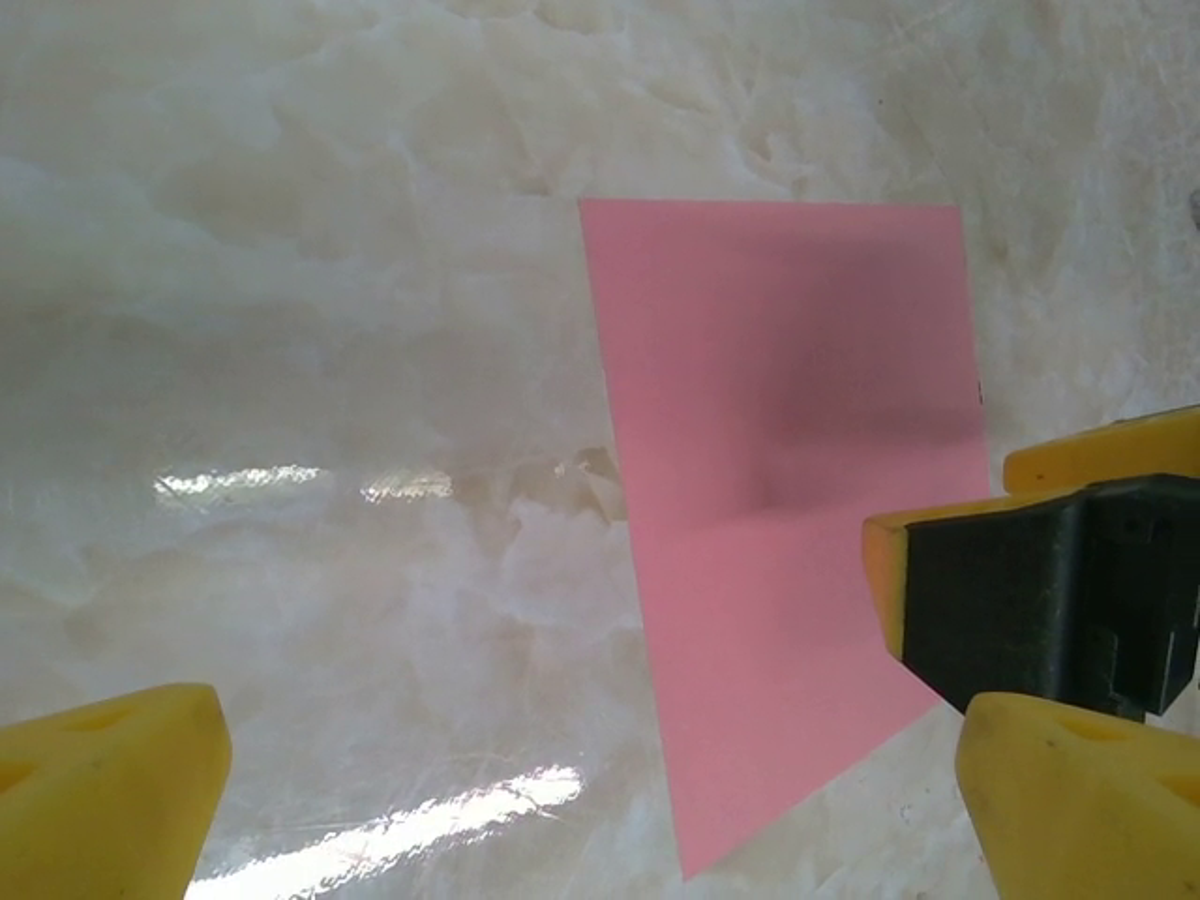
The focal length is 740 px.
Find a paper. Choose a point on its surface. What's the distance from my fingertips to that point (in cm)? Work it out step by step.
Where the fingertips would meet: at (594, 725), depth ≈ 9.4 cm
Paper: at (790, 342), depth ≈ 23.4 cm
Ahead = object depth − fingertip depth = 23.4 − 9.4 = 14.0 cm
Right of the fingertips ≈ 6.3 cm
Down from the fingertips ≈ -7.0 cm
Distance = √(ahead² + right² + down²) = √(14.0² + 6.3² + (-7.0)²) = 16.9 cm
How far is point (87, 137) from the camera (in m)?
0.13
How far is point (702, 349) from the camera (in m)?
0.21
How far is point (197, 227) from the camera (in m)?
0.14
